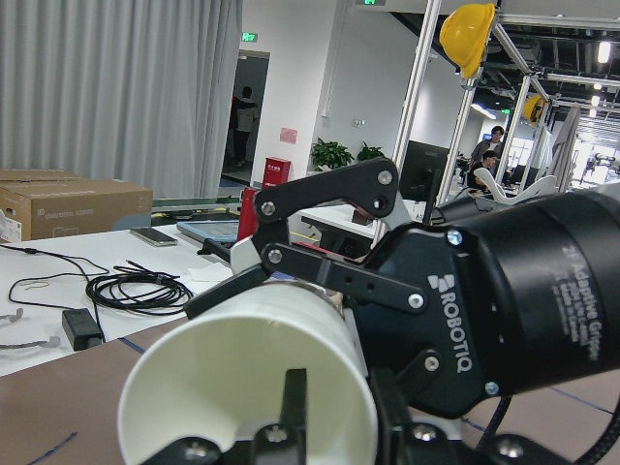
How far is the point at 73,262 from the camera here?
1.146 metres

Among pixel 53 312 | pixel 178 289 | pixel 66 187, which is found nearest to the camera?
pixel 53 312

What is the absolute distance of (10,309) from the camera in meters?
0.868

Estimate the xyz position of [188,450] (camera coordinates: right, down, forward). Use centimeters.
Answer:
(-2.9, 5.0, 10.3)

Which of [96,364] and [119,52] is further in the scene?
[119,52]

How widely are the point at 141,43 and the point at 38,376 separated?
3795mm

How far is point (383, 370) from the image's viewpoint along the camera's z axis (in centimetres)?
15.5

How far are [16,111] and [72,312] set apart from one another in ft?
9.832

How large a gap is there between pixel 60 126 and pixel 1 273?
286.6 centimetres

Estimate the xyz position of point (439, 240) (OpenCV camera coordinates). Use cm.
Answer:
(5.1, 0.3, 18.0)

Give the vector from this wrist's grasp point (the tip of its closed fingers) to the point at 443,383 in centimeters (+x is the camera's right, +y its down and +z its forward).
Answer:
(4.0, 0.3, 2.1)

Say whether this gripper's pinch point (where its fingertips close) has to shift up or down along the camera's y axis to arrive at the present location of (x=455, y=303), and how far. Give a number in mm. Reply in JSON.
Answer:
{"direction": "up", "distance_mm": 30}

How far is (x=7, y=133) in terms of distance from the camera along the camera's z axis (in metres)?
3.140

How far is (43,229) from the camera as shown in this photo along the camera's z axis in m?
2.638

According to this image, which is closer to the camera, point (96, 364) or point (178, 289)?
point (96, 364)

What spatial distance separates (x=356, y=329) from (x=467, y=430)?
569 millimetres

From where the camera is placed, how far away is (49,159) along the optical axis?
11.241ft

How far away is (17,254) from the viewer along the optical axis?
44.45 inches

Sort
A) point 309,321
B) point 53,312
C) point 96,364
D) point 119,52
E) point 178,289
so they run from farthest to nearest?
point 119,52 > point 178,289 > point 53,312 > point 96,364 > point 309,321

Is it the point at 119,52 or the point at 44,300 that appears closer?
the point at 44,300

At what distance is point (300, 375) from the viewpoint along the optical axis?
0.151 metres

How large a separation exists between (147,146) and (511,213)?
4273 millimetres

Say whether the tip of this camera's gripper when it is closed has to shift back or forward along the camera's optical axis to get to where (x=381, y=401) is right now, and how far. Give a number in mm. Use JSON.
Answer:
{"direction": "back", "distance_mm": 23}

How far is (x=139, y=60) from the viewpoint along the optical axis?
3.786 meters

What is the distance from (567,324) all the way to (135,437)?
0.156 meters

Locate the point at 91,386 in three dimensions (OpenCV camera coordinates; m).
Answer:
(-0.288, 0.198, 0.586)

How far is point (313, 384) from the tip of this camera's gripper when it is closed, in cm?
2.1
